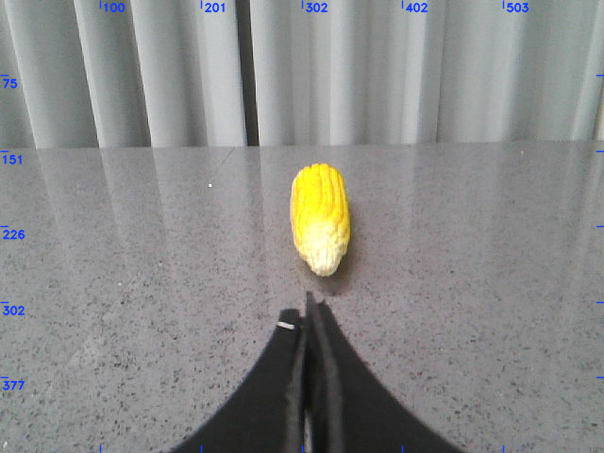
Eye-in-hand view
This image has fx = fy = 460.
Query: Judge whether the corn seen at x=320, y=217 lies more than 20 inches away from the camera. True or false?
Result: false
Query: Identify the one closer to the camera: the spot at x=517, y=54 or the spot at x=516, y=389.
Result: spot at x=516, y=389
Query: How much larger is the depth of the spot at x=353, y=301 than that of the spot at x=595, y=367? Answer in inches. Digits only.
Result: 2.6
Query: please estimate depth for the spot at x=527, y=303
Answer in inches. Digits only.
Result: 11.9
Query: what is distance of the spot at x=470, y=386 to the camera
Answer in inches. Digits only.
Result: 9.2
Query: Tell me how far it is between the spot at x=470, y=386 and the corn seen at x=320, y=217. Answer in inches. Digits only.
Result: 6.0
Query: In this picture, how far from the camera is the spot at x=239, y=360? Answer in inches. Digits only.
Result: 10.2
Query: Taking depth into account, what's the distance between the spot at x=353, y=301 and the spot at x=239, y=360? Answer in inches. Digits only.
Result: 3.5
